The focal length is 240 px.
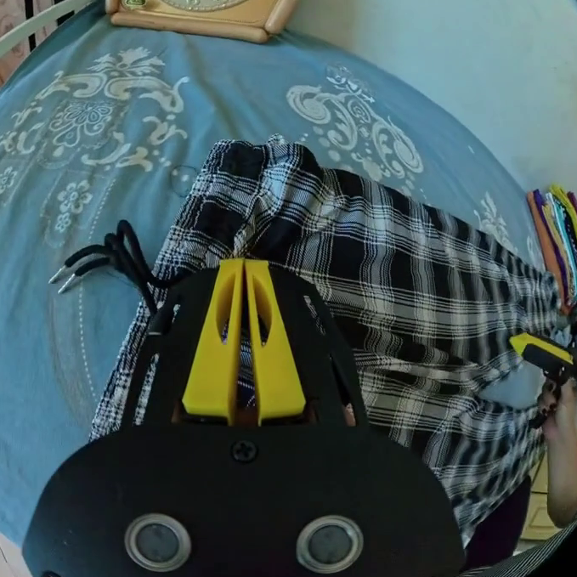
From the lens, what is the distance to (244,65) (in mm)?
253

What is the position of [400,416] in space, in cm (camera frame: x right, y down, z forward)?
(11.4, 12.5, 20.6)

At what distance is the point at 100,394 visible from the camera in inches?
4.99

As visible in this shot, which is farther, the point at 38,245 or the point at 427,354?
the point at 427,354

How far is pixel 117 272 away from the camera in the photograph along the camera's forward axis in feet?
0.49

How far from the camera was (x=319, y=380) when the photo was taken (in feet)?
0.24

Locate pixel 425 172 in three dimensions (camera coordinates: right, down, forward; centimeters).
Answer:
(22.7, -17.7, 32.6)

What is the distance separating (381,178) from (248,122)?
17.9 centimetres

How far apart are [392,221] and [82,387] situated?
32.7 cm

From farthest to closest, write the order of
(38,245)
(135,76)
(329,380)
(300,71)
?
(300,71) > (135,76) > (38,245) > (329,380)

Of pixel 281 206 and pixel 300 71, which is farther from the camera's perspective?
pixel 300 71

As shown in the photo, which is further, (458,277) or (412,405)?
(458,277)

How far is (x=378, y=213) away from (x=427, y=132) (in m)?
0.32

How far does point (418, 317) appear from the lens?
23.9 cm

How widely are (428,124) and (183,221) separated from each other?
53.3 cm

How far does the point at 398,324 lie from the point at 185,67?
1.358 feet

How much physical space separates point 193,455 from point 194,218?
16.3 cm

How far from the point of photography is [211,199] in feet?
0.57

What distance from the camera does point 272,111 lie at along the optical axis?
9.58 inches

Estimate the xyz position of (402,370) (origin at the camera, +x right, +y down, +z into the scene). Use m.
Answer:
(0.110, 0.077, 0.210)

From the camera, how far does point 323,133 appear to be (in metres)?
0.26

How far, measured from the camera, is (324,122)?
0.27m

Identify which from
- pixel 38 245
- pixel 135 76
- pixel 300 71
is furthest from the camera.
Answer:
pixel 300 71
